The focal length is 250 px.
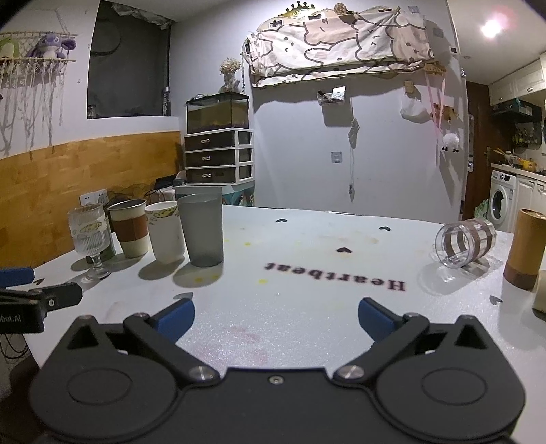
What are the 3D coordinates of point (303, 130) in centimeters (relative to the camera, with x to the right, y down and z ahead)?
(12.4, -54.2, 120.8)

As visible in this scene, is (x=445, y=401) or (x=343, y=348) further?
(x=343, y=348)

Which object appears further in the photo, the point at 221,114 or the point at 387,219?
the point at 221,114

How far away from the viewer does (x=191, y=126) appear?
1.245 metres

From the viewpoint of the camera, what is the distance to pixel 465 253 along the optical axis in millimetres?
346

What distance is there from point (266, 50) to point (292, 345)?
4.528ft

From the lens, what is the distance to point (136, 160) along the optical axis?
3.989 ft

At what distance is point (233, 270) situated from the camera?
0.393 m

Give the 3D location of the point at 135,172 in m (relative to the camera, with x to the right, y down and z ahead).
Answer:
(-0.797, -0.358, 1.220)

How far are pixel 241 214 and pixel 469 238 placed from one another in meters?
0.549

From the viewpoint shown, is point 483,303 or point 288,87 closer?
point 483,303

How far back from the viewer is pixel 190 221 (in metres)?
0.374

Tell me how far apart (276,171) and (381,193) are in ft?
1.835

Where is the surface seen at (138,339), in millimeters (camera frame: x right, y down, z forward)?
(-45, 33, 68)

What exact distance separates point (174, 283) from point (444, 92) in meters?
1.275

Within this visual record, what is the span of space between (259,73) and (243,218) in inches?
36.50

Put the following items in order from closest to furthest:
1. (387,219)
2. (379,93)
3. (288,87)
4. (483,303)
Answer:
(483,303)
(387,219)
(379,93)
(288,87)

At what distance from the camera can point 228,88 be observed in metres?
1.178

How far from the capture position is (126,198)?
964 mm

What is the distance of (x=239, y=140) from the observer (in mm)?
1191

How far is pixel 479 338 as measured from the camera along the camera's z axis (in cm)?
6.1

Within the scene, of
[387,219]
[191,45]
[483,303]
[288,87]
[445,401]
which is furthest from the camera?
[191,45]

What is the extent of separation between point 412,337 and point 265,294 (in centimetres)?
26.8
